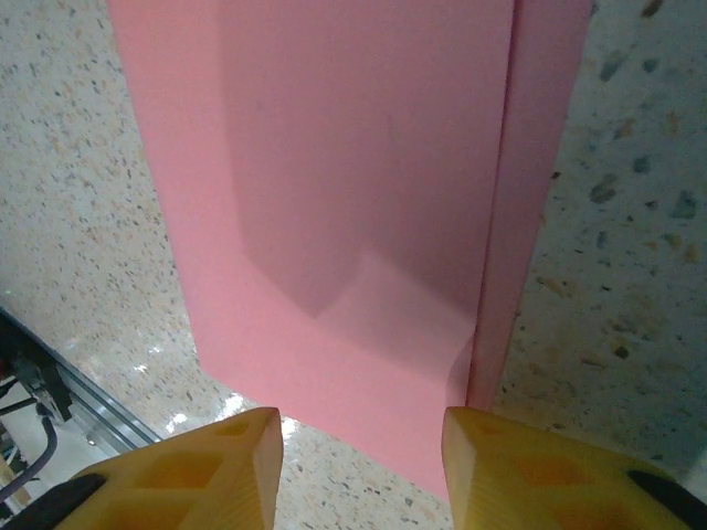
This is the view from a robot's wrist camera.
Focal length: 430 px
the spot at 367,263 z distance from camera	3.7 in
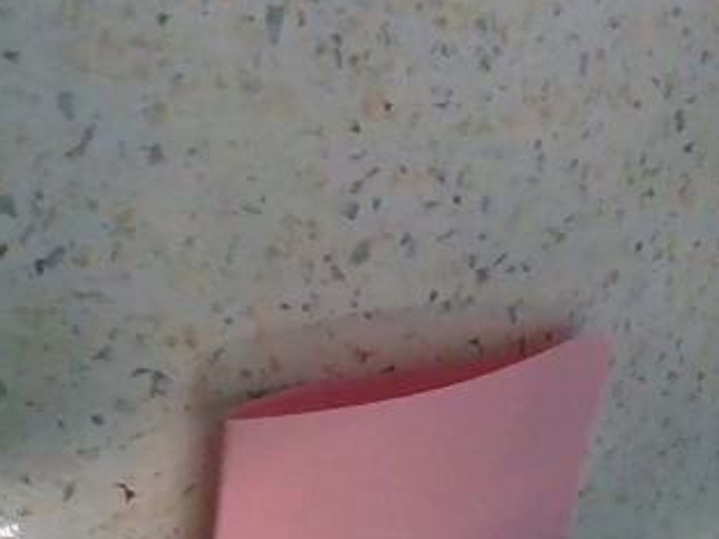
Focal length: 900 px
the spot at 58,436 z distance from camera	4.1 in
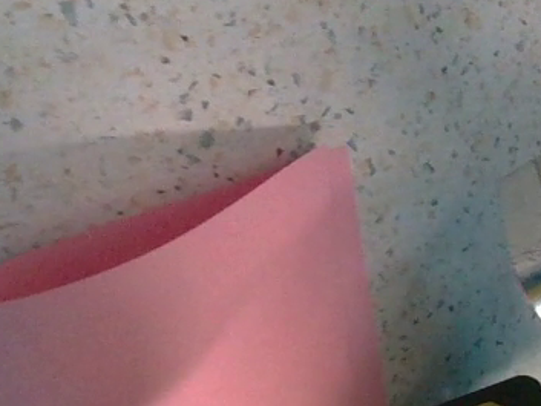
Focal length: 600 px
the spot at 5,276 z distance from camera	4.3 in
